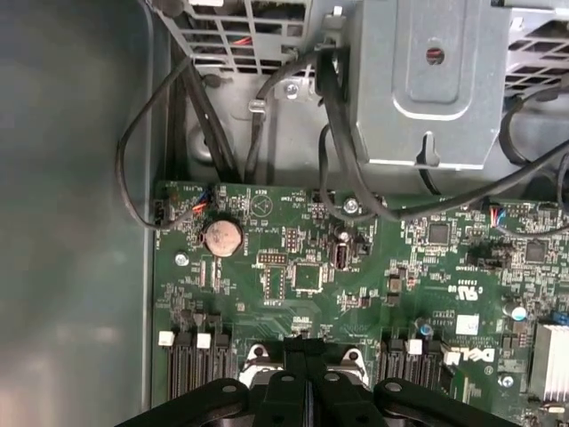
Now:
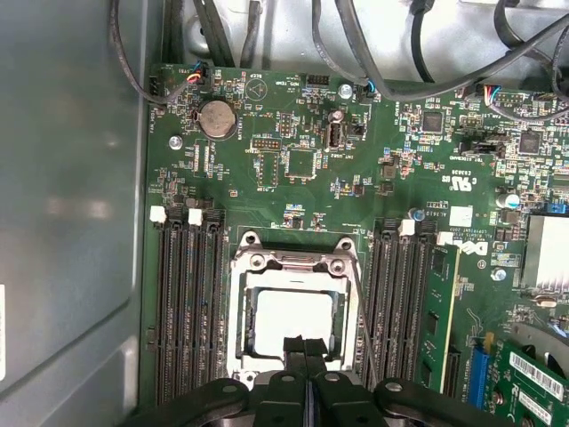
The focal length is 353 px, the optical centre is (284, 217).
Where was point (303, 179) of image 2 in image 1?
[310, 292]
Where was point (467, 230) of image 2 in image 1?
[473, 338]
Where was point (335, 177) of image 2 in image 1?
[342, 290]
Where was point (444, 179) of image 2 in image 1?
[450, 289]
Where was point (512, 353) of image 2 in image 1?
out of view
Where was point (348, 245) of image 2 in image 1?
[356, 354]
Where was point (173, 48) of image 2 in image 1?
[177, 160]
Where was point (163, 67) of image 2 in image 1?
[167, 184]
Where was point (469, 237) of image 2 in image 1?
[476, 344]
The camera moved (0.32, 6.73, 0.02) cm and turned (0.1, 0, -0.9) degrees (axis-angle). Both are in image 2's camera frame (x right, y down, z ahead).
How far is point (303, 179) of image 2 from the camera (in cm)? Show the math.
Match in image 1: (310, 292)
Lens distortion: small
Without the rotation = (310, 292) rotated by (-0.1, 0, 0.9) degrees = (309, 293)
Disparity in y = 293 - 179 = 114 px
Pixels from centre = 293 - 217 = 76 px
Depth = (focal length · move down - pixels from centre · move ahead) / disparity = (353 · 6.73 - 76 · 0.02) / 114 = (2375.69 - 1.52) / 114 = 2374.17 / 114 = 20.8 cm
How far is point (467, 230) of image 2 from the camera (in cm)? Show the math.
Match in image 1: (473, 338)
Lens distortion: small
Without the rotation = (473, 338) rotated by (-0.1, 0, 0.9) degrees = (471, 342)
Disparity in y = 342 - 230 = 112 px
Pixels from centre = 342 - 217 = 125 px
Depth = (focal length · move down - pixels from centre · move ahead) / disparity = (353 · 6.73 - 125 · 0.02) / 112 = (2375.69 - 2.5) / 112 = 2373.19 / 112 = 21.2 cm
